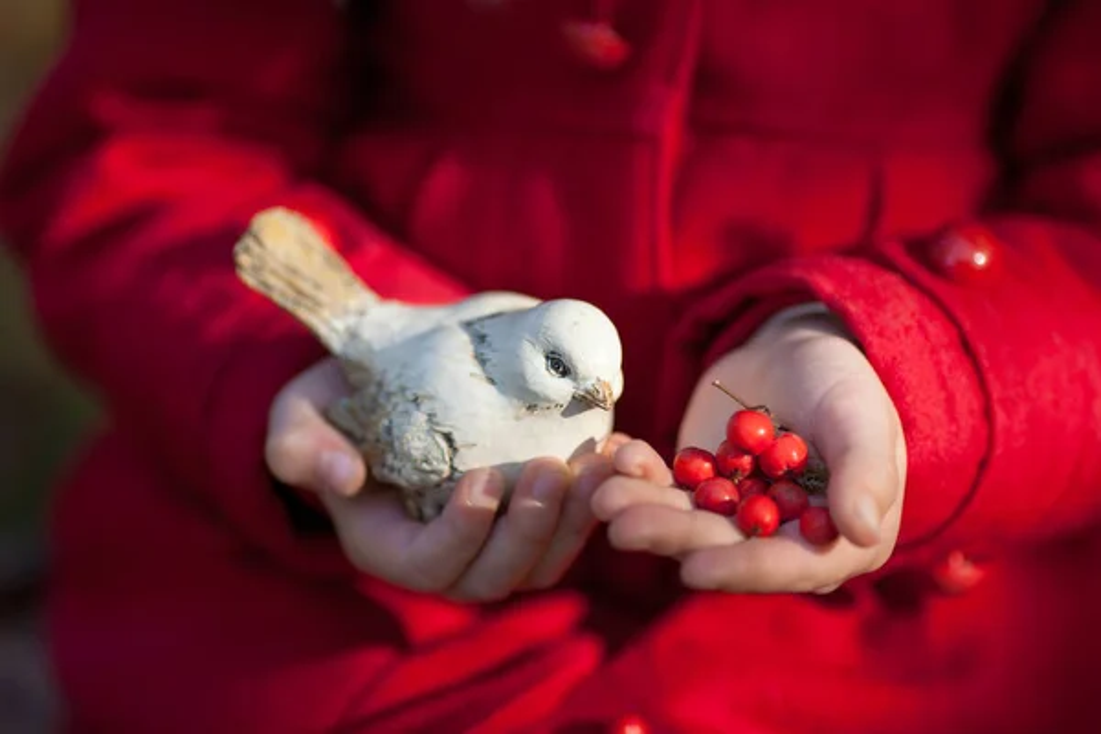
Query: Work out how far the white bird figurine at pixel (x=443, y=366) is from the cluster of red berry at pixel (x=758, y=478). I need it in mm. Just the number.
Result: 96
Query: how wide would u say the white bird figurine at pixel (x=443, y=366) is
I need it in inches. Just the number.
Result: 2.1
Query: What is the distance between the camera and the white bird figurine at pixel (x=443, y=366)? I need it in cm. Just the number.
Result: 44.0
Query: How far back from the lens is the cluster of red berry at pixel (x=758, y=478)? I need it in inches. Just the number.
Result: 15.3
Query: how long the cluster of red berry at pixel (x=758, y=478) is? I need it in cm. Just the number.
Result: 4.0
